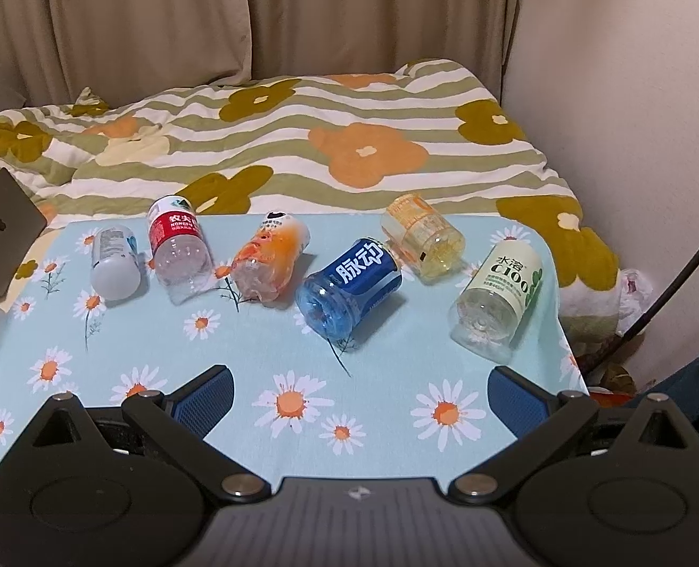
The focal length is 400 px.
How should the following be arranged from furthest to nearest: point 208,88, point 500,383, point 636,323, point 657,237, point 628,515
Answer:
point 208,88 > point 657,237 > point 636,323 > point 500,383 > point 628,515

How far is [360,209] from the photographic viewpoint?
793 mm

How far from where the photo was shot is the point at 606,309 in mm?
546

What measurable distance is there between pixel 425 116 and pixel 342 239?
764 millimetres

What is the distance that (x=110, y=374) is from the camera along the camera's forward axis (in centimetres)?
34.8

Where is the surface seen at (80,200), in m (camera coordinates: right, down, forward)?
(-0.736, -0.225, 0.887)

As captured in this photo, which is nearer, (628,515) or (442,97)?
(628,515)

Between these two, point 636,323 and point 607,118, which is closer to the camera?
point 636,323

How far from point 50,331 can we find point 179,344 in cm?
19.1

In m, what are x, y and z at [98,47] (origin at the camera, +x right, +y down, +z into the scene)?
(-1.067, -0.989, 1.201)

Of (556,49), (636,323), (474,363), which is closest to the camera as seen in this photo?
(474,363)

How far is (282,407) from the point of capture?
33.1 cm

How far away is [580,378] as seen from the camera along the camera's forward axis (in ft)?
0.895

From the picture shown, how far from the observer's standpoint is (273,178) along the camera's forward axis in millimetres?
811

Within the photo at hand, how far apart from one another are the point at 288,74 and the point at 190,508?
1637mm

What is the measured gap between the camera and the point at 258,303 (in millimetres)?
408

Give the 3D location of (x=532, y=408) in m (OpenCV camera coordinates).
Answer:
(0.053, 0.036, 0.102)

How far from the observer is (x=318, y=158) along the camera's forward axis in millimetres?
876

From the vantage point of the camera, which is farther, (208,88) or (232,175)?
(208,88)

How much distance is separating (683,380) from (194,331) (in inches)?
20.71

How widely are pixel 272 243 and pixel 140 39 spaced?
55.94 inches

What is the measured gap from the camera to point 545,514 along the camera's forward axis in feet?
0.151

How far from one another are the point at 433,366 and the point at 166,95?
1401 mm
